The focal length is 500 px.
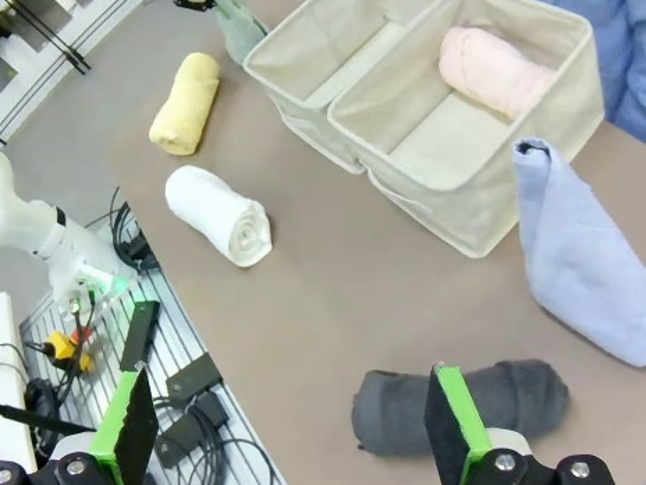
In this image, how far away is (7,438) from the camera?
3.033 ft

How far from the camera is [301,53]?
2.578 ft

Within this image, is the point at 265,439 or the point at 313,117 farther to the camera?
the point at 313,117

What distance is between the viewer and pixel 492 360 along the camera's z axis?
514mm

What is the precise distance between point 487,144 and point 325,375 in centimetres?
36.2

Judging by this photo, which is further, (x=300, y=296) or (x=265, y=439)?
(x=300, y=296)

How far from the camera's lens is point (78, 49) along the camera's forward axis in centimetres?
372.8

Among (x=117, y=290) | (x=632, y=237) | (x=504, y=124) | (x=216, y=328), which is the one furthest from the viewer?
(x=117, y=290)

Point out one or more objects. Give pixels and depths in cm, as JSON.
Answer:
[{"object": "dark grey roll", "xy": [517, 399], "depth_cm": 41.6}]

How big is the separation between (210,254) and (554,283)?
51.4 centimetres

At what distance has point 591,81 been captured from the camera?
51.0 centimetres

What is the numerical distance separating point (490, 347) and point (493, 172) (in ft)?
0.61

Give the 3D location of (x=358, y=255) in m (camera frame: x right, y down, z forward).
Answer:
(0.046, 0.017, 0.654)

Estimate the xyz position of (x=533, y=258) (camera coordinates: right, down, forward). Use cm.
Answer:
(20.1, 1.5, 45.3)

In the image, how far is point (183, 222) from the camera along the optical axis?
0.84 metres

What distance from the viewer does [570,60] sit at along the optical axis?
46.7 centimetres

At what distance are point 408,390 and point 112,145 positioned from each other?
3.047 feet

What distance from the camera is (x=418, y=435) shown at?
17.74 inches
